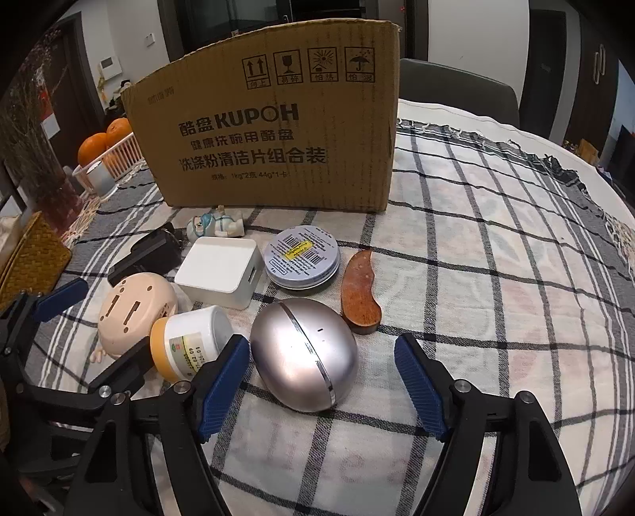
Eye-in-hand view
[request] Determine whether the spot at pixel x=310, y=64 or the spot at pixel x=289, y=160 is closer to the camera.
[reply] The spot at pixel x=310, y=64
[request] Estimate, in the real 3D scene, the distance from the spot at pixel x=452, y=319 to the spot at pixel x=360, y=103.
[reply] Approximately 14.6 cm
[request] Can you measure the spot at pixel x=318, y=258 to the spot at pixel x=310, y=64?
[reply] Approximately 12.3 cm
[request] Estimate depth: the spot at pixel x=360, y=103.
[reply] Approximately 12.1 cm
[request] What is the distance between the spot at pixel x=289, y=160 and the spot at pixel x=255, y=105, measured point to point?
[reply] Approximately 5.0 cm
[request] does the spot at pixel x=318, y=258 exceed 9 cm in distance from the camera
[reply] Yes
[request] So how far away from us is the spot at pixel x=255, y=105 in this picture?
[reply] Approximately 13.2 cm
